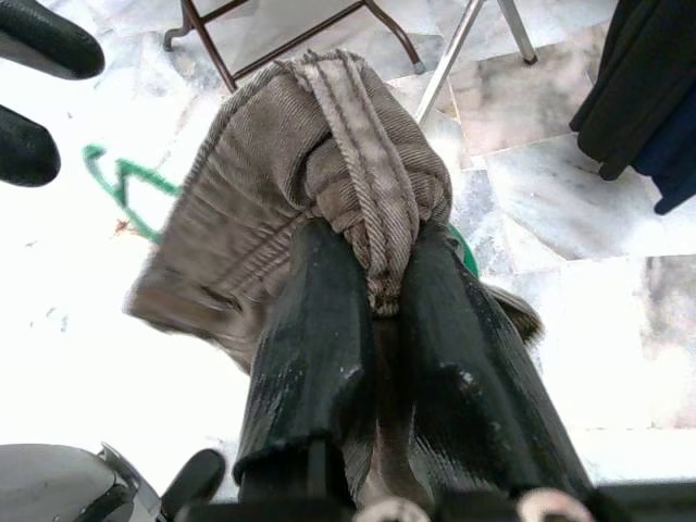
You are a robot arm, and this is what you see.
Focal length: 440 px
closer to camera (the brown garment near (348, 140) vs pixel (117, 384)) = The brown garment near (348, 140).
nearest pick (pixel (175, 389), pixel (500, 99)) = Pixel (175, 389).
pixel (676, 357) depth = 0.75 meters.
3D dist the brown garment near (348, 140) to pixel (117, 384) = 0.90 meters.
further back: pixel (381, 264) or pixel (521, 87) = Pixel (521, 87).
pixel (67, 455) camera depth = 0.33 meters.
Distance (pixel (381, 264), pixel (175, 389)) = 0.84 meters.
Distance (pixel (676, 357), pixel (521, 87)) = 0.67 meters.
